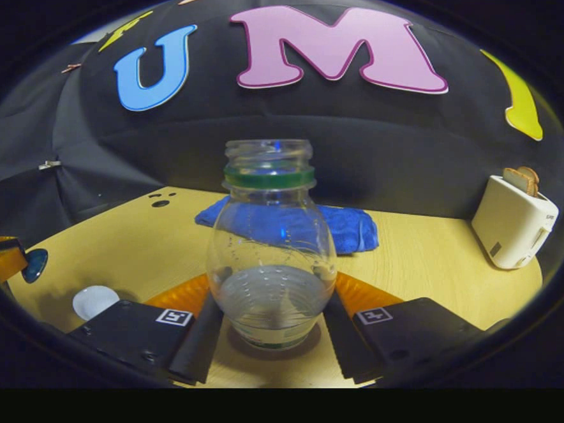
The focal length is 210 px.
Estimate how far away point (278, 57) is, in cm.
29.4
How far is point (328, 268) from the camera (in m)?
0.09
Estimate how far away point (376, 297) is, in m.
0.09
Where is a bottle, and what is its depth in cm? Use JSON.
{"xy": [272, 249], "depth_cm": 8.5}
